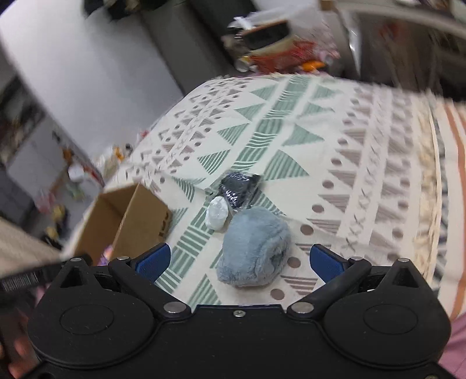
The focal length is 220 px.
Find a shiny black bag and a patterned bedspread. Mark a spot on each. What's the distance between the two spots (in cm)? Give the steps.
Shiny black bag: pixel (239, 188), depth: about 31.9 cm
Patterned bedspread: pixel (335, 122), depth: about 36.9 cm
Gap in the image plane: about 22.1 cm
Depth gap = 36.9 - 31.9 = 5.0 cm
Straight-line distance = sqrt(gap in the image plane^2 + depth gap^2) = sqrt(22.1^2 + 5.0^2) = 22.7 cm
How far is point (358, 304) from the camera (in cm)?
5.2
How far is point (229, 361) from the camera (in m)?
0.038
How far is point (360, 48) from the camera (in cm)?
63.2
